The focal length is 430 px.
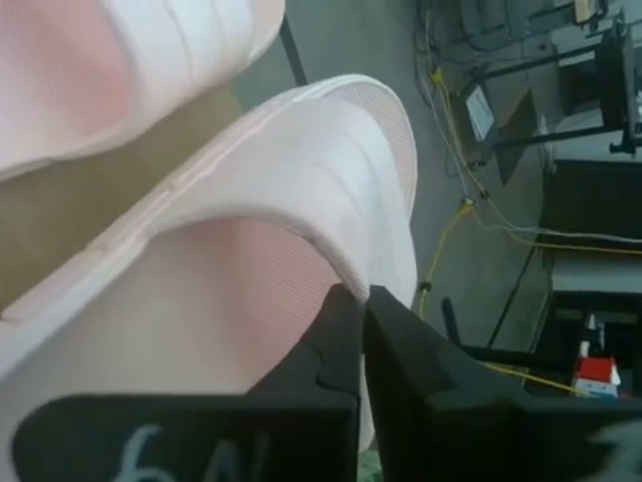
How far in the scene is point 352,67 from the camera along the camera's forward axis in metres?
2.127

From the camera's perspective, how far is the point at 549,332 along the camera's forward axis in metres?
4.561

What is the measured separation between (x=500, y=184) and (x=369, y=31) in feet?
6.650

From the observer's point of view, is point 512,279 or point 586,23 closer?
point 586,23

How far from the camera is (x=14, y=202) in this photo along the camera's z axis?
0.459ft

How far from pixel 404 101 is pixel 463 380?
263.4 centimetres

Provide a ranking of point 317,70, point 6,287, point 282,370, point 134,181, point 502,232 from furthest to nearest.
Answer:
point 502,232, point 317,70, point 134,181, point 6,287, point 282,370

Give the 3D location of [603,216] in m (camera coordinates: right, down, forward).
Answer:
(2.670, -0.234, 4.129)

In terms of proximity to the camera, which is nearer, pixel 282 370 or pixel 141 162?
pixel 282 370

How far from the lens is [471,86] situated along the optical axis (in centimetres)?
305.9

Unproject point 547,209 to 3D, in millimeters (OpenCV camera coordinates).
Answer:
(2311, -321, 4469)

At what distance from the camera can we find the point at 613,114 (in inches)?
99.49

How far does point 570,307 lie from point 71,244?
5501 mm

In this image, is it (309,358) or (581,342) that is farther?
(581,342)

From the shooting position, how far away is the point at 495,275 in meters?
3.668

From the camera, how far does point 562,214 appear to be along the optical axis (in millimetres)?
4369

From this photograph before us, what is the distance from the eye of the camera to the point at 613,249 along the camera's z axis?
4.121 meters

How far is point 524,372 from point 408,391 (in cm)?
289.4

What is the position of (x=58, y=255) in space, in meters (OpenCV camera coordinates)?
(-0.091, 0.005, 0.150)

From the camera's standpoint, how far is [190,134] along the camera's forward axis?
0.196 m

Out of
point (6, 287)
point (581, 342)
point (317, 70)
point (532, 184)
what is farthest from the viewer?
point (532, 184)

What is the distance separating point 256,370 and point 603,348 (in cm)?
263.6

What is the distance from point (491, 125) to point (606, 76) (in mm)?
817
